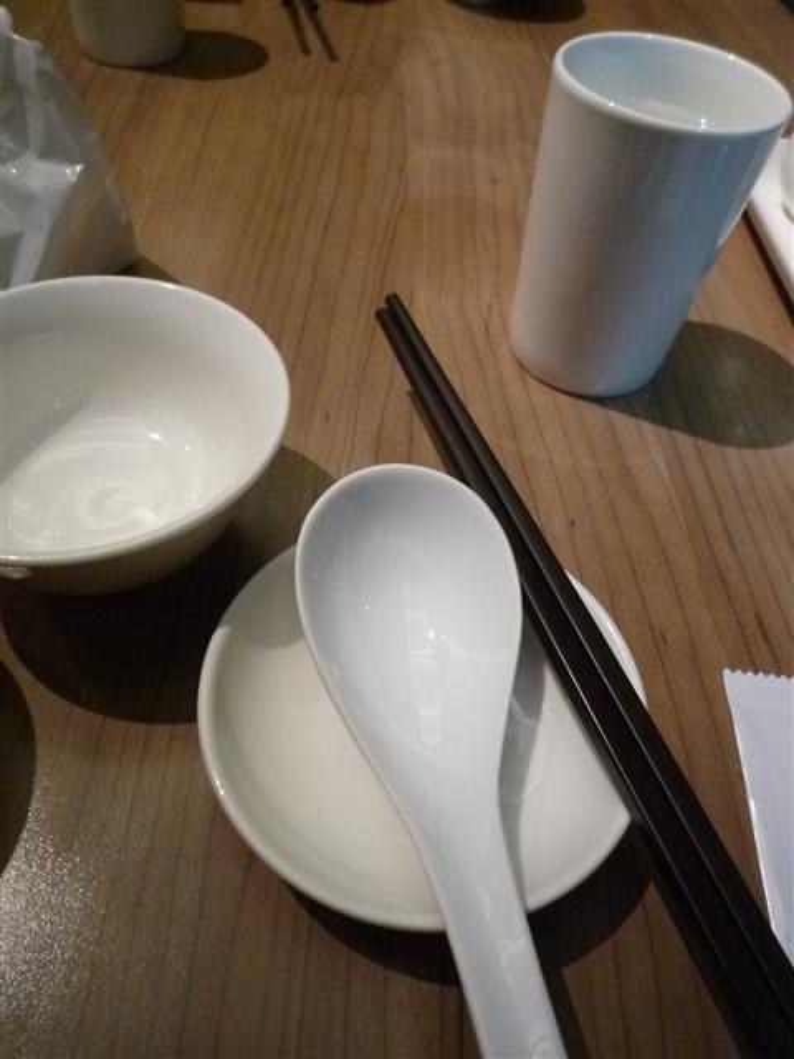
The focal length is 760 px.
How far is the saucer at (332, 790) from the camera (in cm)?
18.9
